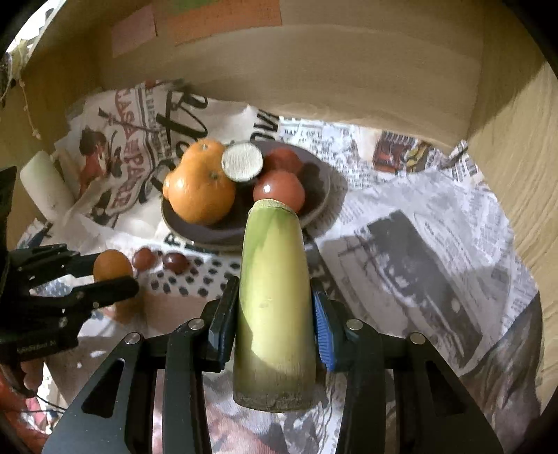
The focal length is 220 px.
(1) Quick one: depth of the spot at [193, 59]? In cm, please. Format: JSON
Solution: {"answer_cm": 27}
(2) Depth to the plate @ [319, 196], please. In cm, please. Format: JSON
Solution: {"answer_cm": 21}
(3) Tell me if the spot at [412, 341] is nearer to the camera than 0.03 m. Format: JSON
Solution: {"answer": false}
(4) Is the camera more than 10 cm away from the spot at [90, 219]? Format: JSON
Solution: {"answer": true}
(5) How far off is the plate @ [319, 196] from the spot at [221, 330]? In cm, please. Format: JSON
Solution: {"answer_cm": 17}
